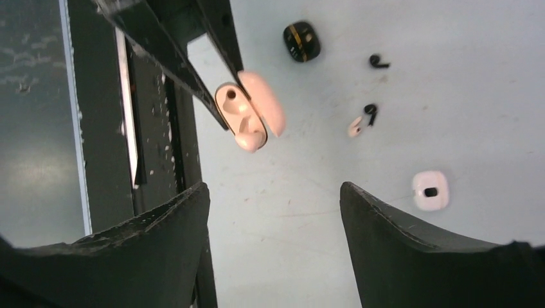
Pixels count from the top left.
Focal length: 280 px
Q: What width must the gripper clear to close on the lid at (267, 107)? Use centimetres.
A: 1.6 centimetres
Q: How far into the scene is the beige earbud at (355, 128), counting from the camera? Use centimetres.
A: 37.8 centimetres
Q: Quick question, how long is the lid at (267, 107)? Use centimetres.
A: 4.9 centimetres
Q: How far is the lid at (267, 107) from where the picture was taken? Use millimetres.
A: 187 millimetres
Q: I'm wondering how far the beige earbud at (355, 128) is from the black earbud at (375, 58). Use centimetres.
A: 10.2 centimetres
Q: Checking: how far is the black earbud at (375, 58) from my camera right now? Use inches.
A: 14.9 inches
